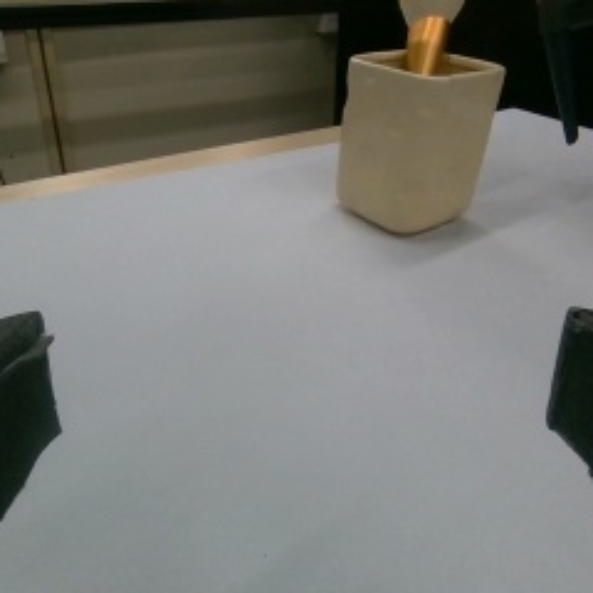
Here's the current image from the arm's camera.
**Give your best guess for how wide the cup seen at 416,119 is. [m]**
about 0.097 m

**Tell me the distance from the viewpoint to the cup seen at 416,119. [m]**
about 0.330 m

